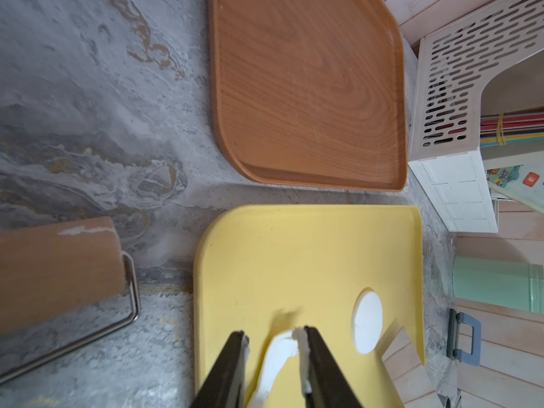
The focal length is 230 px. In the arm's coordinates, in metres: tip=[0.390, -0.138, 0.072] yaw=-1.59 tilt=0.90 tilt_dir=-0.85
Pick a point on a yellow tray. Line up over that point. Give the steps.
Yellow tray: pixel (287, 262)
Where the gripper would land: (211, 305)
Offset right in the picture: about 0.064 m
Offset up in the picture: about 0.018 m
Picture right, in the arm's axes = (cos(yaw), sin(yaw)) = (cos(-1.59), sin(-1.59)) = (-0.019, -1.000)
Picture up, in the arm's axes = (-sin(yaw), cos(yaw)) = (1.000, -0.019)
Move = offset right * picture right + offset up * picture up = 0.064 * (-0.019, -1.000) + 0.018 * (1.000, -0.019) = (0.017, -0.064) m
New position = tip + move = (0.390, -0.138) + (0.017, -0.064) = (0.407, -0.202) m
Length of the move = sqrt(0.017^2 + (-0.064)^2) = 0.066 m
Lined up already (within 0.02 m)? 0.066 >= 0.02, so no
